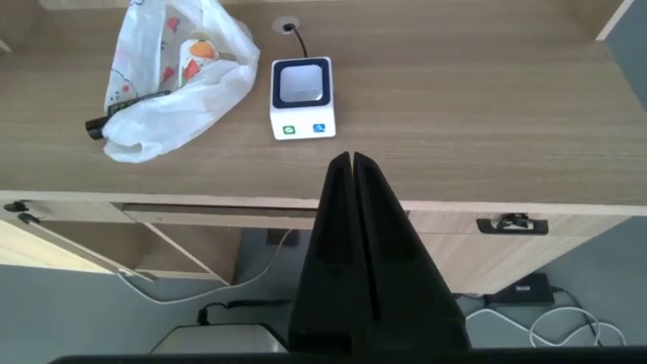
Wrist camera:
**Question:** Between the surface at column 258, row 333 and the surface at column 459, row 275, what's the distance?
[A] 519 mm [B] 1014 mm [C] 1983 mm [D] 3878 mm
**Answer:** A

**Question:** Is the separation between the surface at column 459, row 275 and the camera under 1800 mm?
[A] Yes [B] No
**Answer:** A

**Question:** Let me know the depth of the surface at column 258, row 333.
[A] 849 mm [B] 447 mm [C] 235 mm
**Answer:** A

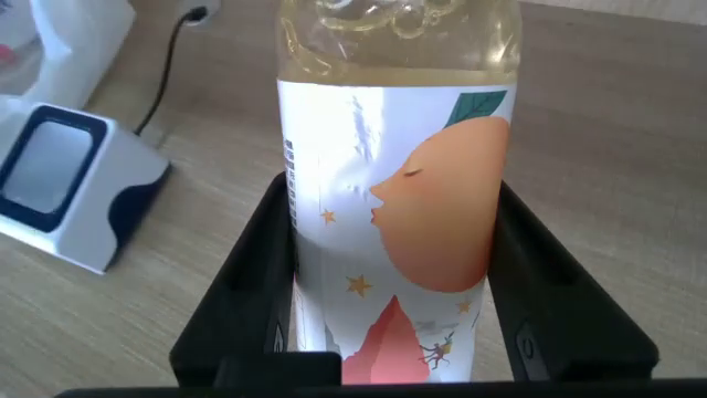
**Question:** Between the surface at column 326, row 142 and the surface at column 565, row 45, what's the distance?
[A] 304 mm [B] 166 mm
**Answer:** A

**Question:** Is the separation between the surface at column 326, row 142 and the camera under 200 mm?
[A] Yes [B] No
**Answer:** A

**Question:** Let me know the depth of the surface at column 337, row 201.
[A] 92 mm [B] 176 mm [C] 337 mm
**Answer:** A

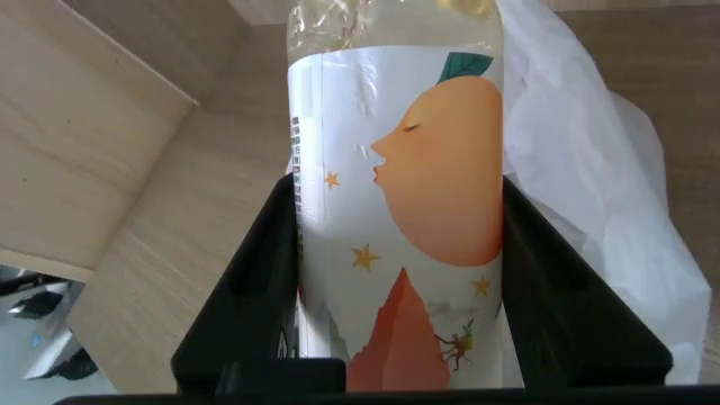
**Question:** Between the surface at column 91, row 257 and the surface at column 81, row 218, what's the distance?
[A] 114 mm [B] 57 mm
**Answer:** B

**Question:** Is the separation between the surface at column 81, row 218 and the camera under 200 mm?
[A] Yes [B] No
**Answer:** B

**Question:** Let me know the depth of the surface at column 81, row 226.
[A] 1005 mm [B] 466 mm [C] 216 mm
**Answer:** B

